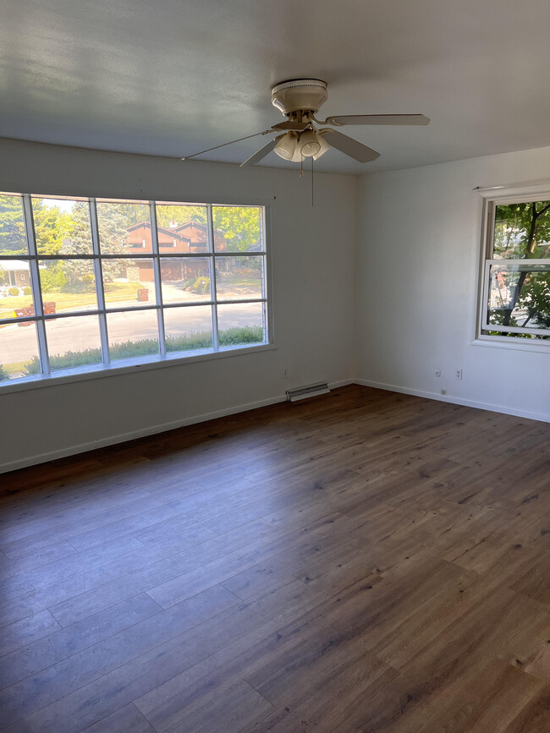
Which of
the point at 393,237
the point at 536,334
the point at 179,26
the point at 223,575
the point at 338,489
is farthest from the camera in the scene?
the point at 393,237

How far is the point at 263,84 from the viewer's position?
8.63 ft

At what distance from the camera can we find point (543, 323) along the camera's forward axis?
4.75 m

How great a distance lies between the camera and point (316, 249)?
19.0ft

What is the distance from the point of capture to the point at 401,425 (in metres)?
4.86

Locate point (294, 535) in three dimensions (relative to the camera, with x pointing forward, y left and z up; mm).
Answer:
(2963, -112, -997)

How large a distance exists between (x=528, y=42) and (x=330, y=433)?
3.29 meters

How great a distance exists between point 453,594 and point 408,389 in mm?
3702

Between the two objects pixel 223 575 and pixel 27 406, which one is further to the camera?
pixel 27 406

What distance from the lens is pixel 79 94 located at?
2.69 metres

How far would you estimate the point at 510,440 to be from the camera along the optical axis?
4.38m

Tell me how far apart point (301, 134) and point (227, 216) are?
8.19 feet

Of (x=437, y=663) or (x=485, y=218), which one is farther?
(x=485, y=218)

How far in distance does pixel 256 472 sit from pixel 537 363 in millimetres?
2902

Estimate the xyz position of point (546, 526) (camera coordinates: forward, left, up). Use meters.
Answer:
(3.01, -1.63, -0.96)

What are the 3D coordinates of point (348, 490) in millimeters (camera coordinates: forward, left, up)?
(3527, -513, -872)

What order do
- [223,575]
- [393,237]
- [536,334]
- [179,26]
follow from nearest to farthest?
[179,26] → [223,575] → [536,334] → [393,237]

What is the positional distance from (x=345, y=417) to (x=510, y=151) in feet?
9.67

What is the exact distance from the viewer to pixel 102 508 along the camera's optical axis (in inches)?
133

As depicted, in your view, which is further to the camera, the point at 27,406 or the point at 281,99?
the point at 27,406

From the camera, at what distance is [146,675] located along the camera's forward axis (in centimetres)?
198

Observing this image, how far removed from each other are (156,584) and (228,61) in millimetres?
2551

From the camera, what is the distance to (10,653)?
2.11 meters
